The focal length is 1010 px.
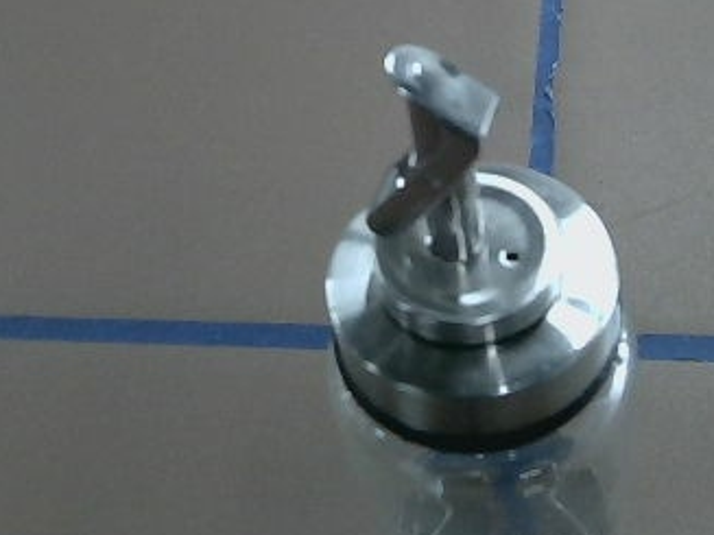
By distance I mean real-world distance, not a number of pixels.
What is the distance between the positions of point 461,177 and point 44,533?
0.801 feet

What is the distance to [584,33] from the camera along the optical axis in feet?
1.440

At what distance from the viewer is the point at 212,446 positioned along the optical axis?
35.2cm

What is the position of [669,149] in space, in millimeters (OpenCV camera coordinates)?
(125, -47, 393)

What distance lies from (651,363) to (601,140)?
0.340 feet

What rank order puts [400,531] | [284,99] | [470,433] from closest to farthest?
[470,433]
[400,531]
[284,99]

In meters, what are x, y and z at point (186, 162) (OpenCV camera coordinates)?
(-0.070, -0.044, 0.429)

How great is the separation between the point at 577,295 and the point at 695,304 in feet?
0.664

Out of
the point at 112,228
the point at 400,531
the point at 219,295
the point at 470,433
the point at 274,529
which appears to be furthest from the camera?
the point at 112,228

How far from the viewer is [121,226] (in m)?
0.415

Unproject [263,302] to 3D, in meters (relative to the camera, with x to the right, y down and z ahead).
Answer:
(-0.034, 0.012, 0.383)

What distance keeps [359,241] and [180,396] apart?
20.1 cm

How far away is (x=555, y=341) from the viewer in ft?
0.538

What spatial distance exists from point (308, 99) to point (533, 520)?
0.280 m

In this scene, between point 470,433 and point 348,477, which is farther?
point 348,477

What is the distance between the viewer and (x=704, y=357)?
1.112 feet

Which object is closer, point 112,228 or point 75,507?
point 75,507

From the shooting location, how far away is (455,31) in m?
0.452

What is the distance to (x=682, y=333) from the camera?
346 mm

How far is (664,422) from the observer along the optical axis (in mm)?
328

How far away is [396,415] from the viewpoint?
6.73 inches

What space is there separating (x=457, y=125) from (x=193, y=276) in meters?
0.266
